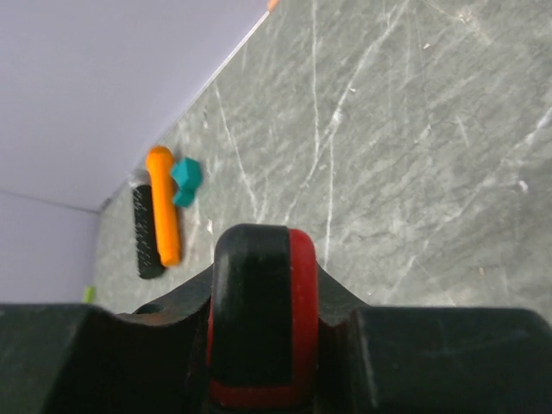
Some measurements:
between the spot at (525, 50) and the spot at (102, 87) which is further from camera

spot at (102, 87)

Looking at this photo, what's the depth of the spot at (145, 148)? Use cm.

77.9

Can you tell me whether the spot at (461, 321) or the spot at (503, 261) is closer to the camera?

spot at (461, 321)

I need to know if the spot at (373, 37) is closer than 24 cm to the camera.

No.

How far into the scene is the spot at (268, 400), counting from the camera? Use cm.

6.7

